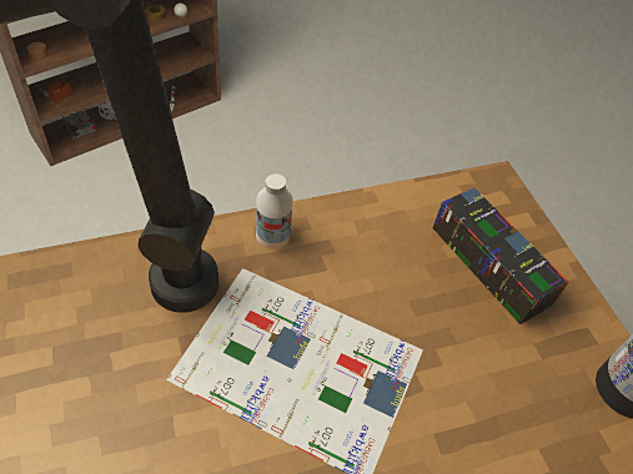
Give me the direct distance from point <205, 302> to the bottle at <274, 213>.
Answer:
Just about 6.5 inches.
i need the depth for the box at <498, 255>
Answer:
Depth: 37.1 inches.
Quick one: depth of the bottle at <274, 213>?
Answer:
The depth is 36.6 inches.
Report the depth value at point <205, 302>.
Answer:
36.0 inches.
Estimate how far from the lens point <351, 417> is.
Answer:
Its depth is about 33.0 inches.
